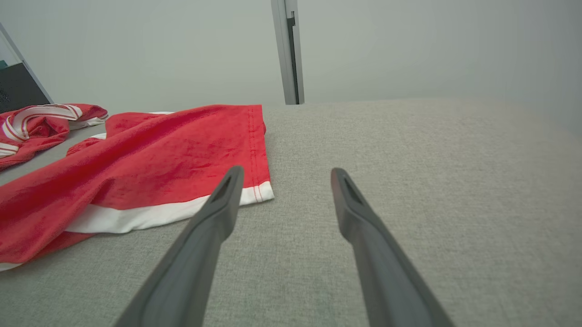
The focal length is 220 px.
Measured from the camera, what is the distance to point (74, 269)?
7.24 inches

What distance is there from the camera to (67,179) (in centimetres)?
19.9

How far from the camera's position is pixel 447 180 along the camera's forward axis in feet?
0.70

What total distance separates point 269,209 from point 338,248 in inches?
2.82

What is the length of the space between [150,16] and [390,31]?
669 mm

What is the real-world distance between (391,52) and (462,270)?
0.59 metres

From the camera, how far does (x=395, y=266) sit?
0.06m

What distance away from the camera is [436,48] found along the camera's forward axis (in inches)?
22.06

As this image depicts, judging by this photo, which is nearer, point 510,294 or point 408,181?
point 510,294

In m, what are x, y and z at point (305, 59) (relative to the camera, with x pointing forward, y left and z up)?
(0.631, -0.046, 0.292)

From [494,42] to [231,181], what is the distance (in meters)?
0.76

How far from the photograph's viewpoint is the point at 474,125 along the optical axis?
288mm

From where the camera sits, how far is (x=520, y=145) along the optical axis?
0.810 ft

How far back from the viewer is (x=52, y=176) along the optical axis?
19.1 cm

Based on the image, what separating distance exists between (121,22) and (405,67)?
840 mm

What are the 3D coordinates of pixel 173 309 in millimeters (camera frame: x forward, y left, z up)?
(51, 28, -35)

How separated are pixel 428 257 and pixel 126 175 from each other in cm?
26.2

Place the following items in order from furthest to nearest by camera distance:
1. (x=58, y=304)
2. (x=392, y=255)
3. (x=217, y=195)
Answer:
(x=58, y=304) → (x=217, y=195) → (x=392, y=255)

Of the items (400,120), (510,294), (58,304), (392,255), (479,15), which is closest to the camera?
(392,255)

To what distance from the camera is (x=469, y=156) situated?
23.9 centimetres

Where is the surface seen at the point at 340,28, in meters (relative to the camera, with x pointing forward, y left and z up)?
(0.571, -0.133, 0.347)

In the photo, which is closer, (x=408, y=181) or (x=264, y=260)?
(x=264, y=260)

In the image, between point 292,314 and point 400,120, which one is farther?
point 400,120
